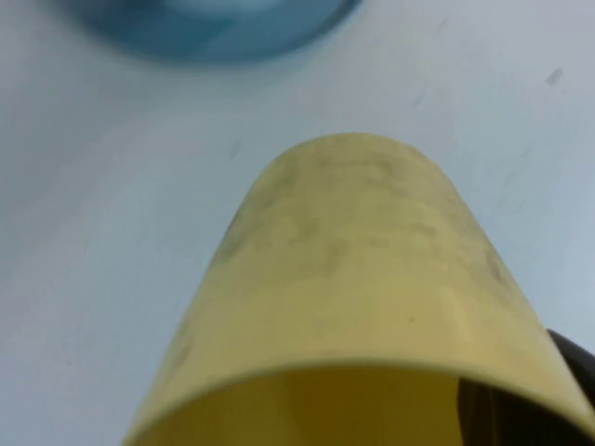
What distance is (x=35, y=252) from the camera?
295 mm

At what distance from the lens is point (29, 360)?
0.293 m

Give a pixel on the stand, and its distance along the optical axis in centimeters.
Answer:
(204,32), 30.0 centimeters

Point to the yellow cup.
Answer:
[373,288]

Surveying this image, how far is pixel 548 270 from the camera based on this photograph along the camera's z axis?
31.5 cm

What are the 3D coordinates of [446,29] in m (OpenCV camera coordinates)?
(0.088, -0.116, 0.324)

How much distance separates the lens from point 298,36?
1.019 ft

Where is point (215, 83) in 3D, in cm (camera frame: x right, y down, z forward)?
(-4.3, -8.0, 30.5)

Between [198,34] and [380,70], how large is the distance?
102 mm

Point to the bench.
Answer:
(92, 233)

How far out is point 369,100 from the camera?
31.4cm

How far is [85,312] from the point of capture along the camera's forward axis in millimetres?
295

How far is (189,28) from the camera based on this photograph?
0.980 feet

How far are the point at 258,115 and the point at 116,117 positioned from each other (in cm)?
7.5

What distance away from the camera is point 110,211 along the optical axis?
0.297 metres

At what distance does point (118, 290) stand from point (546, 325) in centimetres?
23.4

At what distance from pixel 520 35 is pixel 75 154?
25.8cm
